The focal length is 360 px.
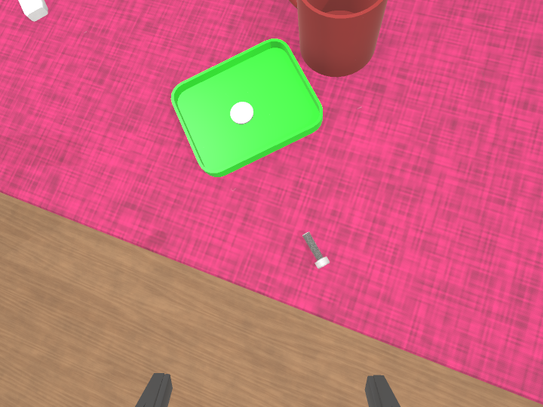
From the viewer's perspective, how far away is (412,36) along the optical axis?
0.36 metres

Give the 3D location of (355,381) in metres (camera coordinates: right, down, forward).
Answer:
(0.235, 0.498, 0.998)

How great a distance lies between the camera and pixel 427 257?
1.045 feet

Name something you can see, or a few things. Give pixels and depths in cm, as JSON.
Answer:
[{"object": "tray", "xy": [256, 85], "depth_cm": 37.1}, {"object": "bolt", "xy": [315, 251], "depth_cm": 32.3}, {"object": "coin", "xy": [241, 113], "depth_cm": 36.4}, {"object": "mug", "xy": [338, 34], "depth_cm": 30.2}]

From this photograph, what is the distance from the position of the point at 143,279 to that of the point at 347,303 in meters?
0.95

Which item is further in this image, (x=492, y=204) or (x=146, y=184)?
(x=146, y=184)

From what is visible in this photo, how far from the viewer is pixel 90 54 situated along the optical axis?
16.02 inches

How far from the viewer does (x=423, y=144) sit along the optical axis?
34.0 cm

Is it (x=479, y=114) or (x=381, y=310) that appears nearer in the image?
(x=381, y=310)

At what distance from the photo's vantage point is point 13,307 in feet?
3.81

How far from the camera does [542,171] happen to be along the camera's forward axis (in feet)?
1.06

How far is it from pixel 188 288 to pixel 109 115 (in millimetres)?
809

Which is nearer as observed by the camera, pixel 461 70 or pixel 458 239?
pixel 458 239

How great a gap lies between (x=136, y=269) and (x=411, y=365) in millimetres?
864

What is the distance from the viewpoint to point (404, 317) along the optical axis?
1.018ft

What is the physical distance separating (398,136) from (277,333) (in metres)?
0.84

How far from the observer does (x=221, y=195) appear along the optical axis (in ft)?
1.16

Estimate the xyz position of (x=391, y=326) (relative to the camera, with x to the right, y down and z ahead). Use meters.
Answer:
(0.104, 0.107, 0.310)
